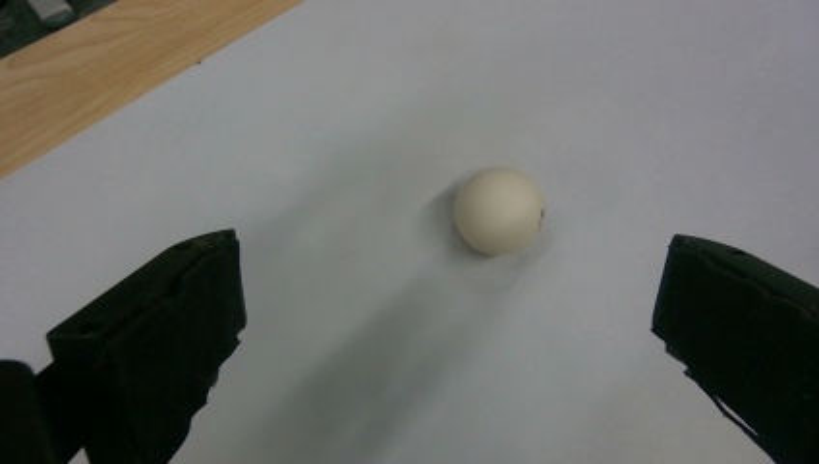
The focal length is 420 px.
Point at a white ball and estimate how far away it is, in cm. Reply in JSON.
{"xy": [499, 203], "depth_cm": 17.7}
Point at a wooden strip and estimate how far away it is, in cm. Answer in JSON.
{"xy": [76, 76], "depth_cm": 25.5}
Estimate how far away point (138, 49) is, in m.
0.265
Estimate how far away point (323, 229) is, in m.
0.206
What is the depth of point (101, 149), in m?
0.214
